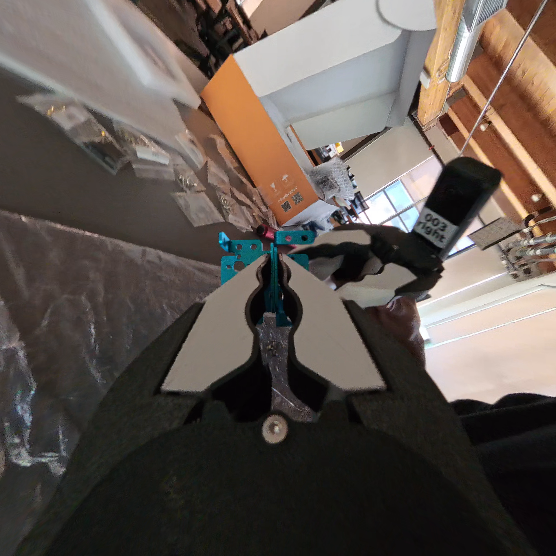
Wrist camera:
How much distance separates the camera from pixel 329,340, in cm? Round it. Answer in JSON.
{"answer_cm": 8}

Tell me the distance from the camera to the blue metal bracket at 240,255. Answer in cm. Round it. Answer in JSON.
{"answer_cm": 15}

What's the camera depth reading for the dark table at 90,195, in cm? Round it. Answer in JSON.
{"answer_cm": 16}

